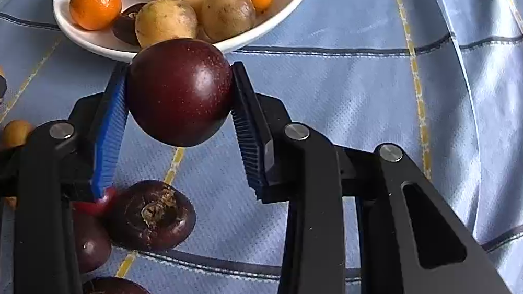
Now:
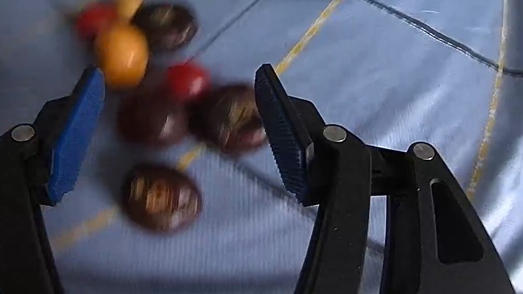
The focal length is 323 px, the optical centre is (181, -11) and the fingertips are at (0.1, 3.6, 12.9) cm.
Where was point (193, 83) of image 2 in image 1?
[100, 197]
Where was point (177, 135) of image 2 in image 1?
[104, 251]
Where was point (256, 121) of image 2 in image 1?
[171, 213]
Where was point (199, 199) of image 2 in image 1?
out of view
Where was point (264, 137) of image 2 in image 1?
[185, 223]
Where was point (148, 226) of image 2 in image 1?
out of view
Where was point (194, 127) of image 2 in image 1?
[116, 238]
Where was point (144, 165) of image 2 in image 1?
[87, 286]
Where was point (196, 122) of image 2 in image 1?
[115, 234]
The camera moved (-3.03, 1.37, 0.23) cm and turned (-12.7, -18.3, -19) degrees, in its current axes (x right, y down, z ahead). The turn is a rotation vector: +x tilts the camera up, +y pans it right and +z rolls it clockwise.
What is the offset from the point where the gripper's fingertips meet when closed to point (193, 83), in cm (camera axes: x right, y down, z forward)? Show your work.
Same point in image 1: (100, 197)
Lens distortion: too large to triangulate
Depth by eye ≈ 17.5 cm
Right of the camera ≈ 0.7 cm
Down from the camera ≈ 5.3 cm
Offset = (right, down, depth) - fingertips = (0.7, 5.3, 17.5) - (0.1, 3.6, 12.9) = (0.6, 1.7, 4.6) cm
Between the fingers? no
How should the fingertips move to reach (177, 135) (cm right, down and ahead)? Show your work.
Same point in image 1: (104, 251)
Lens distortion: too large to triangulate
Depth by eye ≈ 15.2 cm
Right of the camera ≈ -0.2 cm
Down from the camera ≈ 7.4 cm
Offset = (right, down, depth) - fingertips = (-0.2, 7.4, 15.2) - (0.1, 3.6, 12.9) = (-0.3, 3.8, 2.3) cm
Between the fingers? no
